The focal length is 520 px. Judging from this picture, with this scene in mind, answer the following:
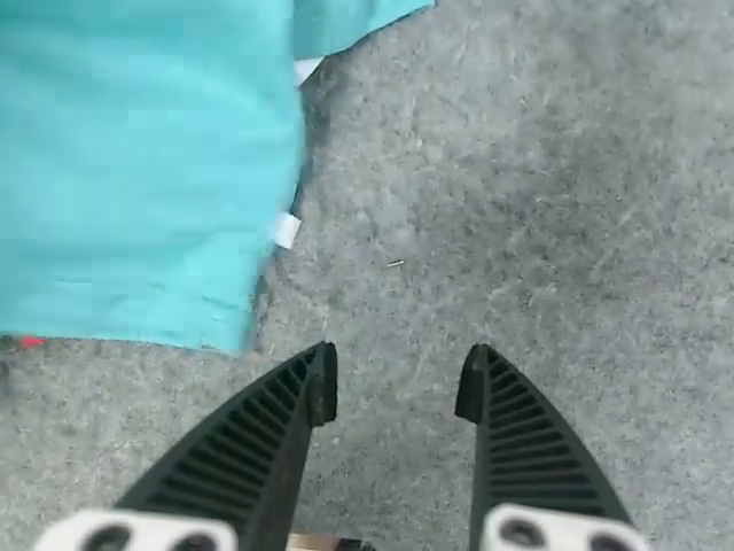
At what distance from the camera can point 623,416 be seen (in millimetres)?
234

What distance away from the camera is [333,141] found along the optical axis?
0.730 feet

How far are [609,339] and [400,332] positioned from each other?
9.2 centimetres

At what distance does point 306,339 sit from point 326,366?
10.5 centimetres

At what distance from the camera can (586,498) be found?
8.0 centimetres

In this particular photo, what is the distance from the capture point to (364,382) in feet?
0.757

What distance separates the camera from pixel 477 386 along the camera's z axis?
0.392 ft

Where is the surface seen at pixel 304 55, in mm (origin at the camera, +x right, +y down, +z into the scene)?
(-24, -89, 217)

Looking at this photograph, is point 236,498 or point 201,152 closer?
point 236,498

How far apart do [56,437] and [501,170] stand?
8.93 inches

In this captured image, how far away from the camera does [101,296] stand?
225 millimetres

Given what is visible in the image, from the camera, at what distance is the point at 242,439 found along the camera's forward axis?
9.7cm

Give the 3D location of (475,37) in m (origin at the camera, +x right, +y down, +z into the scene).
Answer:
(0.048, -0.098, 0.220)

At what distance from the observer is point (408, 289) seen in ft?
0.748

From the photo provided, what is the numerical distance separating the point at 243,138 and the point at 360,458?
0.489 ft

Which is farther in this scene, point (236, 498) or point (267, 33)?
point (267, 33)

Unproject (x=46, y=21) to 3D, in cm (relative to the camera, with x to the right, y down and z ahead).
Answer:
(-12.8, -10.2, 21.1)

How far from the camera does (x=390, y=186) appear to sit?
0.736 feet

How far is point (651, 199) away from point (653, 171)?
0.46 inches

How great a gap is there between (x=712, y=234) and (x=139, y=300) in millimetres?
251

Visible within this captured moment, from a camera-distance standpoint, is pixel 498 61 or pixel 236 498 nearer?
pixel 236 498
